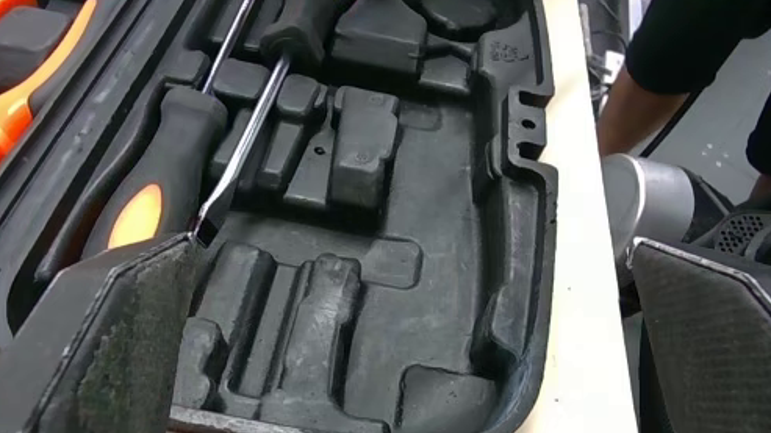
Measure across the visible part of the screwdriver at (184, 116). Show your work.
Physical span: about 2.2 cm
Opposite edges: (162, 104), (221, 136)
Apparent span = sqrt((221 - 162)^2 + (136 - 104)^2) = 67 px
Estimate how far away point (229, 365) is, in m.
0.17
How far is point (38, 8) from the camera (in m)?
0.23
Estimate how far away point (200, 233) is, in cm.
19.4
